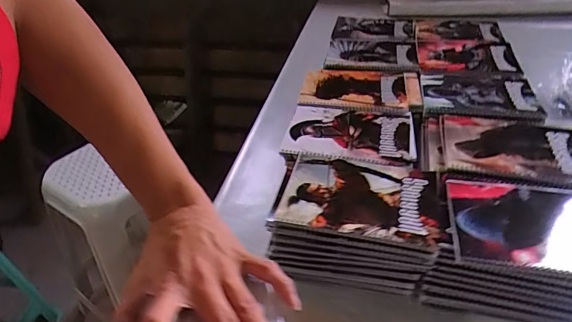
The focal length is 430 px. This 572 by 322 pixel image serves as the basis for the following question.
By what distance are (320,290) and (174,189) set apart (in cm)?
30.7

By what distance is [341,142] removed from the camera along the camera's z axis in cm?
67.1

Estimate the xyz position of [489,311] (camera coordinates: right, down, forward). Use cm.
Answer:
(24.8, 18.3, 52.1)

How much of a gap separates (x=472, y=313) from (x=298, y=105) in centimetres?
43.1

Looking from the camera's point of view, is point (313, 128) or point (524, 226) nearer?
point (524, 226)

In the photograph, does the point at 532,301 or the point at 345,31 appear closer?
the point at 532,301

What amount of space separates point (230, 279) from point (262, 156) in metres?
0.54

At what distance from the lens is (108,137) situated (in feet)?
1.08

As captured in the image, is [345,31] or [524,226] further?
[345,31]

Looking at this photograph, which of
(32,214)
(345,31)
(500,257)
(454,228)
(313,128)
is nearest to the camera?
(500,257)

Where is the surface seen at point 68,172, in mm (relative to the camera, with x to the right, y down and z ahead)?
(-593, 31, 1167)

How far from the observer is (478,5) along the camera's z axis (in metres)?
1.36

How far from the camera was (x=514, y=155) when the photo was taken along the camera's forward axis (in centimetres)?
62.8

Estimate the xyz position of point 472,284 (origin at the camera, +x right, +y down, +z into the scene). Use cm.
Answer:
(22.4, 14.9, 51.4)

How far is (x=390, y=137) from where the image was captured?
0.68 m

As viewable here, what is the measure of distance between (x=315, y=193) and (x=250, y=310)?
29.2 centimetres

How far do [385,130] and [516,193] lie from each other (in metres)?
0.22

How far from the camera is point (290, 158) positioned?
650 millimetres

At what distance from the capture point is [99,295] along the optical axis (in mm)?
1478

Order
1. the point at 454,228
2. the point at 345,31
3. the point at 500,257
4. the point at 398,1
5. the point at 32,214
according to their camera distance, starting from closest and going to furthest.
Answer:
the point at 500,257
the point at 454,228
the point at 345,31
the point at 398,1
the point at 32,214

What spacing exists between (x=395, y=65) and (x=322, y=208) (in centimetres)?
47.1

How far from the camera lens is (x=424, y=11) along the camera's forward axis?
1.25m

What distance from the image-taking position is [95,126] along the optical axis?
32.6 cm
